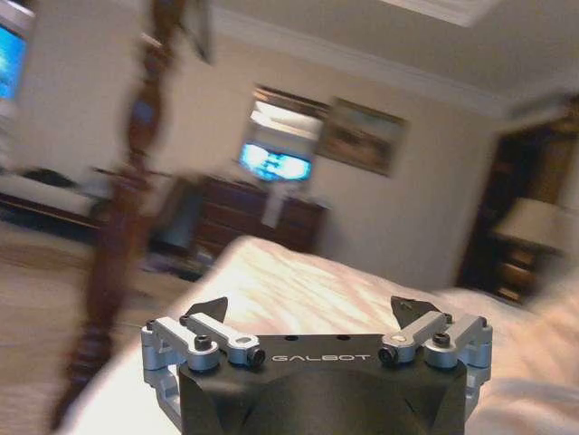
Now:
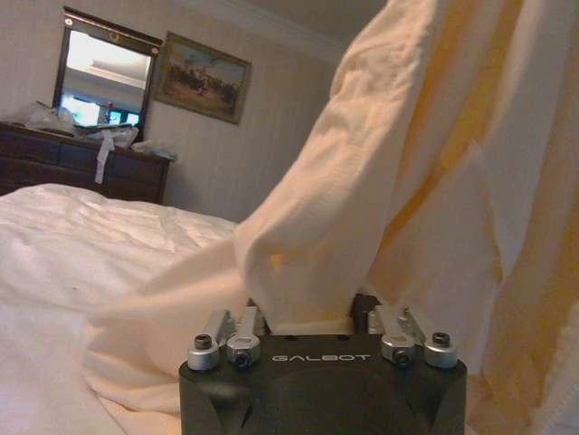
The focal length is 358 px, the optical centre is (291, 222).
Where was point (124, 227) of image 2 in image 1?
[322, 290]
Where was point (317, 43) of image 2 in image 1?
[477, 96]
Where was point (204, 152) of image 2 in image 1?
[357, 201]
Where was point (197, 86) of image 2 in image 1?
[356, 143]
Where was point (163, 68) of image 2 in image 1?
[327, 128]
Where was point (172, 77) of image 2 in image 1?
[335, 136]
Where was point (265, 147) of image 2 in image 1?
[415, 198]
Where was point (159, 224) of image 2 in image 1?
[342, 287]
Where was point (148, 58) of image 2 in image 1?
[318, 121]
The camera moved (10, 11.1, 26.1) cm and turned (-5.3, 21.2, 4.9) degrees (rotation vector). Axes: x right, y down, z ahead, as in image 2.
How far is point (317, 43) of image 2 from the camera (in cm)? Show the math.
Same point in image 1: (477, 96)
Lens distortion: small
Without the rotation = (477, 96) rotated by (5.3, -21.2, -4.9) degrees = (322, 64)
Shift in y = 64 - 43 = 21 px
Pixels from centre = 64 - 222 = -158 px
Depth = (focal length * move down - pixels from centre * move ahead) / shift = (358 * 11.1 - (-158) * 26.1) / 21 = (3973.8 - (-4123.8)) / 21 = 8097.6 / 21 = 385.6 cm
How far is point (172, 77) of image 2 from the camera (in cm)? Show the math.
Same point in image 1: (335, 136)
Lens distortion: small
Without the rotation = (335, 136) rotated by (5.3, -21.2, -4.9) degrees = (190, 99)
Shift in y = 99 - 77 = 22 px
Pixels from centre = 99 - 222 = -123 px
Depth = (focal length * move down - pixels from centre * move ahead) / shift = (358 * 11.1 - (-123) * 26.1) / 22 = (3973.8 - (-3210.3)) / 22 = 7184.1 / 22 = 326.6 cm
